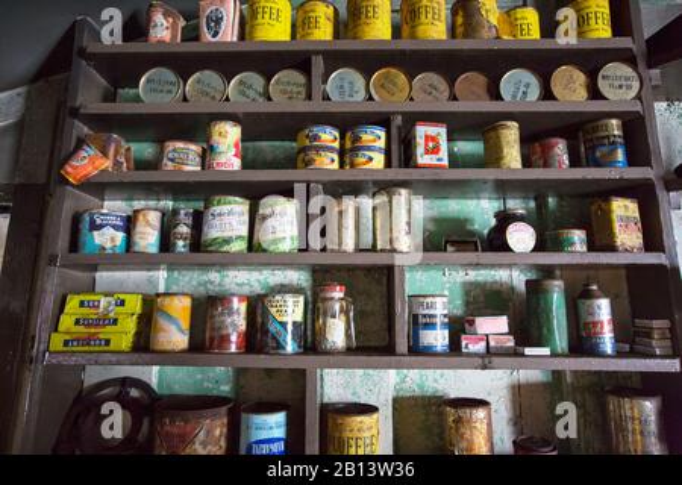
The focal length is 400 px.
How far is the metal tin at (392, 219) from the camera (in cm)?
118.2
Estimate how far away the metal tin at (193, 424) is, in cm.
108.7
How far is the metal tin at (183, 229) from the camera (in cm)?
124.6
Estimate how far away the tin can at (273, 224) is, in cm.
117.2
